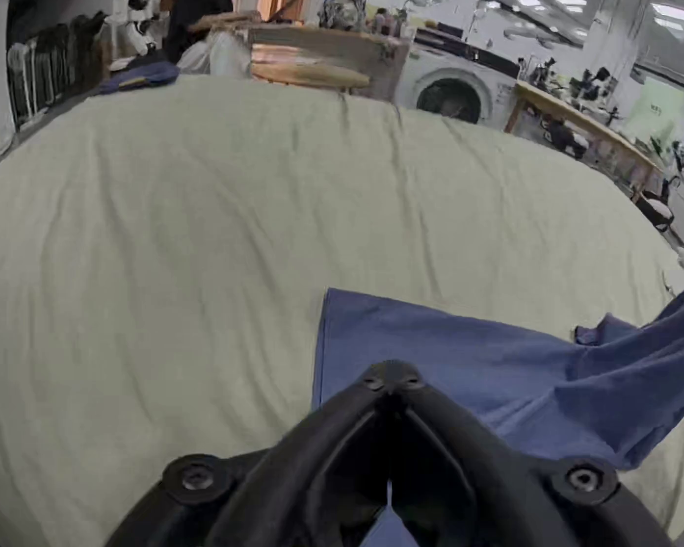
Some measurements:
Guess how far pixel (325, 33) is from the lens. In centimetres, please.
100.5 centimetres

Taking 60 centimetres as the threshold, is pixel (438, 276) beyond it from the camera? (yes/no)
No

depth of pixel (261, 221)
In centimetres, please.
30.4 centimetres

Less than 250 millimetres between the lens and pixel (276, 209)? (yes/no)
No

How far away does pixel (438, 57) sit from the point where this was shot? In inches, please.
38.0 inches

